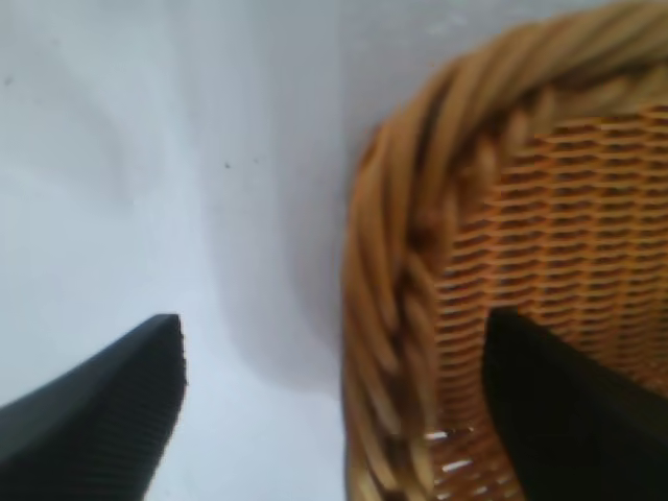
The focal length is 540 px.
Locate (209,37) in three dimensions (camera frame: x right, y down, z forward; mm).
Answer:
(-34, -51, 139)

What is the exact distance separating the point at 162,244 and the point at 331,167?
54mm

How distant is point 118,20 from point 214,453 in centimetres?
14.5

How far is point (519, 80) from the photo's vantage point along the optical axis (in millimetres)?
175

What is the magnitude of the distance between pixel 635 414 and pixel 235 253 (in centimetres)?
11.6

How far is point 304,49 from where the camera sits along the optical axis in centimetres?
14.9

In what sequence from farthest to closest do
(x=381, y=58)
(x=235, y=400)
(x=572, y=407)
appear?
(x=235, y=400), (x=381, y=58), (x=572, y=407)

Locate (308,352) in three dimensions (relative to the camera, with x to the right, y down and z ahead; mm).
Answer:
(-11, 41, 191)

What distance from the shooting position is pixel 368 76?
0.520ft

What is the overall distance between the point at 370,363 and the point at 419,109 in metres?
0.08

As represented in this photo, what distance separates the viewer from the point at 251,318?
17.6 centimetres

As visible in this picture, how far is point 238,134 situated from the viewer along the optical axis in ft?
0.49

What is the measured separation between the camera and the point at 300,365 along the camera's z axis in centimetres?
19.2

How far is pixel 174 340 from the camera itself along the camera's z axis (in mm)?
116

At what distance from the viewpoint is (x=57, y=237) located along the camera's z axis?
14.7 cm

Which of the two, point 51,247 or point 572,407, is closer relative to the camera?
point 572,407

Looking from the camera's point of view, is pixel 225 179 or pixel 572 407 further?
pixel 225 179

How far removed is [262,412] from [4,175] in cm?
11.3

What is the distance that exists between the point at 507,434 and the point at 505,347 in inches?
0.71

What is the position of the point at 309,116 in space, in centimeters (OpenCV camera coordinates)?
(-0.9, -3.5, 15.6)

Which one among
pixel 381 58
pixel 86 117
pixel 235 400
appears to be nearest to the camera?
pixel 86 117

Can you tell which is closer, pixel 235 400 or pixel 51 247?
pixel 51 247

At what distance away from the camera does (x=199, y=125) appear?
0.477 feet
